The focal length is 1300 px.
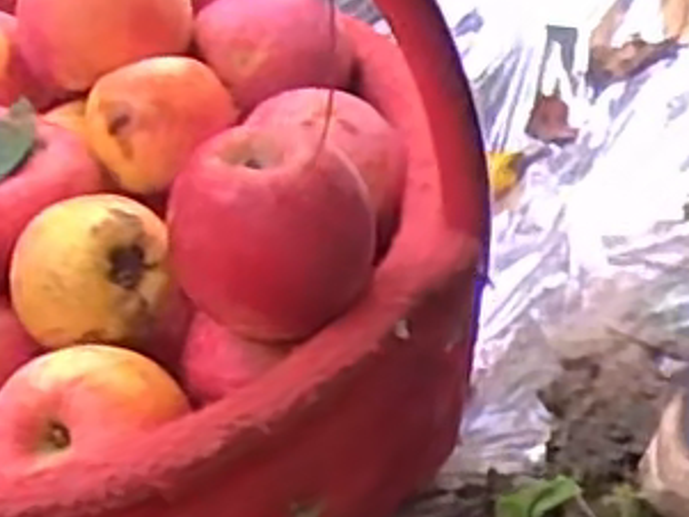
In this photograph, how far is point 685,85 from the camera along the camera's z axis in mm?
1046

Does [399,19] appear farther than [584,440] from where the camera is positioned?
No

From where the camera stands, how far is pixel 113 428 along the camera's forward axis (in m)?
0.412

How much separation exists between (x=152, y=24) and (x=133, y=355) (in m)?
0.179

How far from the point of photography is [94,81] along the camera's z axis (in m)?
0.546

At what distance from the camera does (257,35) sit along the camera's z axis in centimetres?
58.4

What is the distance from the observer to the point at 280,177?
0.429 metres

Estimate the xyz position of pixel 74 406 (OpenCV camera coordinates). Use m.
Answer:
(-0.089, 0.049, 0.422)

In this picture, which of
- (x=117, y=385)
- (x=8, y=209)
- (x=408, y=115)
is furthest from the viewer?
(x=408, y=115)

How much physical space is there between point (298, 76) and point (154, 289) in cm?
15.6

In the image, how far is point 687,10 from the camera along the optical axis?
3.707 feet

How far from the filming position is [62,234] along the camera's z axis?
45.9cm

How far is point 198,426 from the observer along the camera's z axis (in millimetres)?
402

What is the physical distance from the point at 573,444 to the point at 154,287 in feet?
0.682

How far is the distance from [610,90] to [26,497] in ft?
2.457

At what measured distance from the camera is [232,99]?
1.799 ft

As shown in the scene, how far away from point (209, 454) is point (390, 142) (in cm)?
17.4

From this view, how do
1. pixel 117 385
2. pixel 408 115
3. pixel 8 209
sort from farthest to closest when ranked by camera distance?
pixel 408 115, pixel 8 209, pixel 117 385

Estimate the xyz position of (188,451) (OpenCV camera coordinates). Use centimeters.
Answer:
(-4.8, 6.0, 39.6)

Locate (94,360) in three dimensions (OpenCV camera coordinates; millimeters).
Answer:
(-84, 34, 432)

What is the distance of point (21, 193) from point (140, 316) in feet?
0.267

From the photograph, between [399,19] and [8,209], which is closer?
[399,19]

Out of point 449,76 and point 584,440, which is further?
point 584,440
